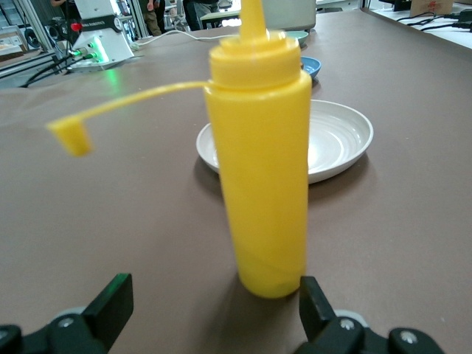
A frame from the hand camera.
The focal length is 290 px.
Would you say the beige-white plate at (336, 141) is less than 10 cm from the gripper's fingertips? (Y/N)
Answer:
N
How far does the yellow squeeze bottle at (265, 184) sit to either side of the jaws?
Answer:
2.3 cm to the right
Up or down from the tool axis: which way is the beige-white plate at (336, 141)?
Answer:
up
